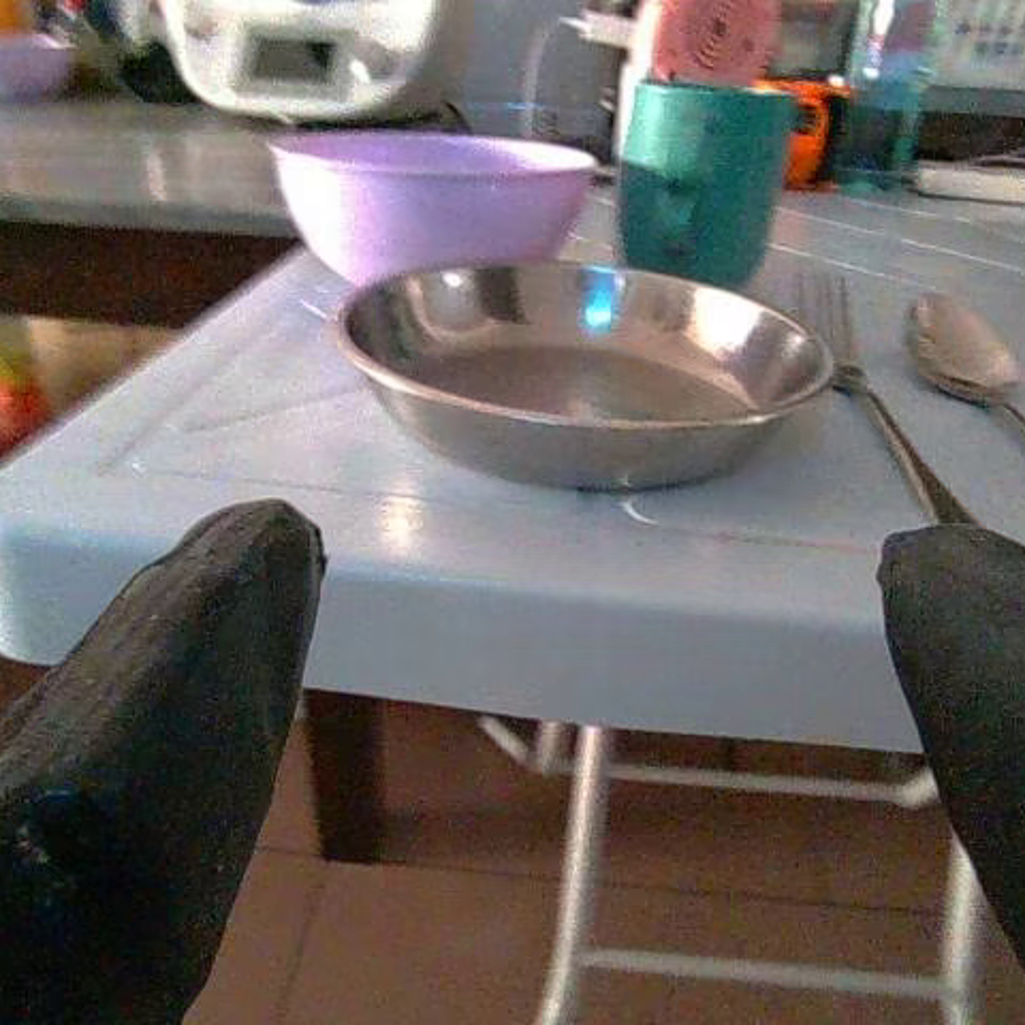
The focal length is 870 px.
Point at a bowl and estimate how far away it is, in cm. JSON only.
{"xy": [387, 203], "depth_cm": 32.1}
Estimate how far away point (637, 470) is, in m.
0.223
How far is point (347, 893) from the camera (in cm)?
91.3
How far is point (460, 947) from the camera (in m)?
0.866
